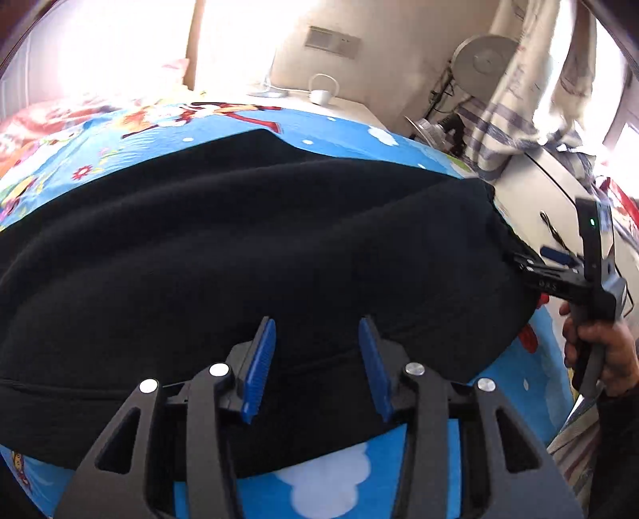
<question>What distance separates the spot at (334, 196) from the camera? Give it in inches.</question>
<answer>Roughly 8.3 inches.</answer>
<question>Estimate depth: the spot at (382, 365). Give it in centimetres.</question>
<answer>Roughly 8.2 centimetres.</answer>
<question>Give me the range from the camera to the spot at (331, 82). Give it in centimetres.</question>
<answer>Roughly 68.3 centimetres.</answer>
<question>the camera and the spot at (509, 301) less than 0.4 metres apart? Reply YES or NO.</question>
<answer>YES.</answer>
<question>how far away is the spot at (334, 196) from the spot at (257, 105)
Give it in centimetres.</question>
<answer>Roughly 32.8 centimetres.</answer>
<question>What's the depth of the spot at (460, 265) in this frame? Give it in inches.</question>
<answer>Roughly 8.0 inches.</answer>
